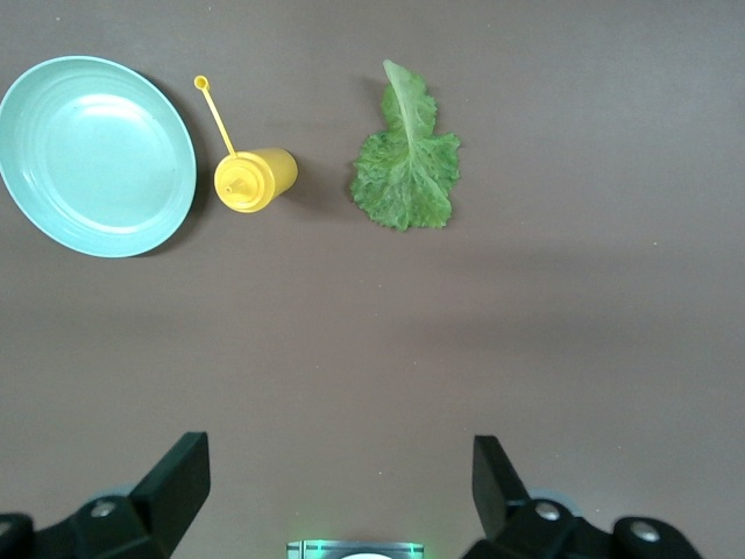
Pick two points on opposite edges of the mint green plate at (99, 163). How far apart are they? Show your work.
Actual span ≈ 19.7 cm
Edge pixels: (98, 58), (98, 255)
Apparent span = 255 - 58 = 197 px
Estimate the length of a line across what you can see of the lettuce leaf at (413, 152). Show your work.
Actual span ≈ 13.8 cm
Edge pixels: (391, 226), (430, 97)
Apparent span = sqrt((430 - 391)^2 + (226 - 97)^2) = 135 px
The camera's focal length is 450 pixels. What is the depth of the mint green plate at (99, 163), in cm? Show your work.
Depth = focal length * actual span / apparent span = 450 * 19.7 / 197 = 45.0 cm
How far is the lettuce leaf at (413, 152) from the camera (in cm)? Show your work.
Depth = focal length * actual span / apparent span = 450 * 13.8 / 135 = 46.0 cm
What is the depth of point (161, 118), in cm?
45.5
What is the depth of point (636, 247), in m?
0.518
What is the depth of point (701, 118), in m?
0.478
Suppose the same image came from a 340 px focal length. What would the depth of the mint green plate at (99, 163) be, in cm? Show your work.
Depth = focal length * actual span / apparent span = 340 * 19.7 / 197 = 34.0 cm
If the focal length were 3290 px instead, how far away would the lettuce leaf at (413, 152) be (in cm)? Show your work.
Depth = focal length * actual span / apparent span = 3290 * 13.8 / 135 = 336.3 cm
